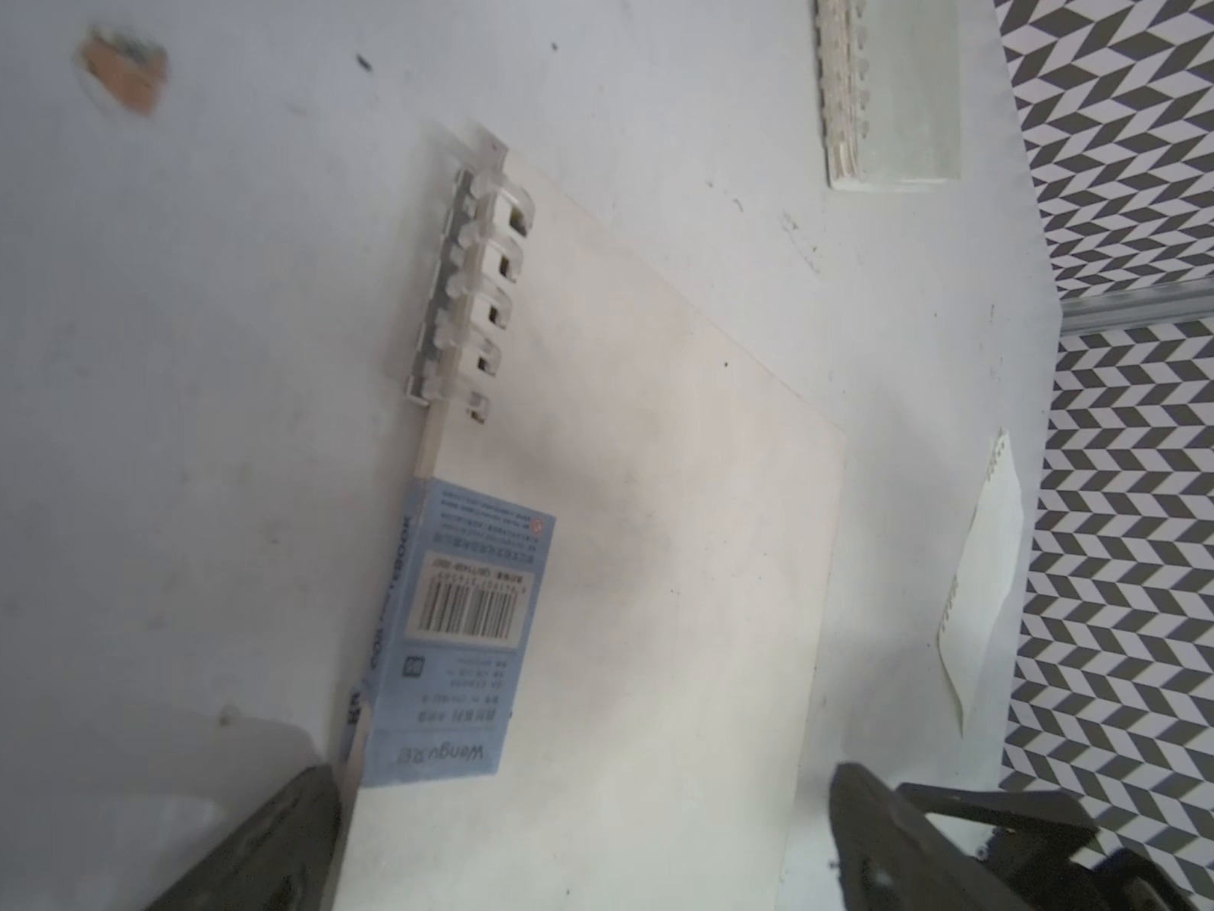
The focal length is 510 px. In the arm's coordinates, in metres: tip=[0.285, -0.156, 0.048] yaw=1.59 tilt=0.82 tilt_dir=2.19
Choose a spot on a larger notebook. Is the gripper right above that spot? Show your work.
Larger notebook: at (580, 707)
Going straight down, the gripper lands at: (479, 722)
Error right in the image: about 0.031 m
Error up in the image: about -0.006 m, after correcting for the viewing angle (in raw pixels, the point is above the landing spot)
Image right, in the arm's axes = (cos(yaw), sin(yaw)) = (cos(1.59), sin(1.59)) = (-0.019, 1.000)
Image up, in the arm's axes = (-sin(yaw), cos(yaw)) = (-1.000, -0.019)
Move = error right * image right + error up * image up = 0.031 * (-0.019, 1.000) + (-0.006) * (-1.000, -0.019) = (0.005, 0.031) m
Goal = tip + move = (0.285, -0.156) + (0.005, 0.031) = (0.290, -0.125) m
Distance to move = sqrt(0.005^2 + 0.031^2) = 0.031 m
Lined up (within 0.02 m)? 0.031 >= 0.02, so no
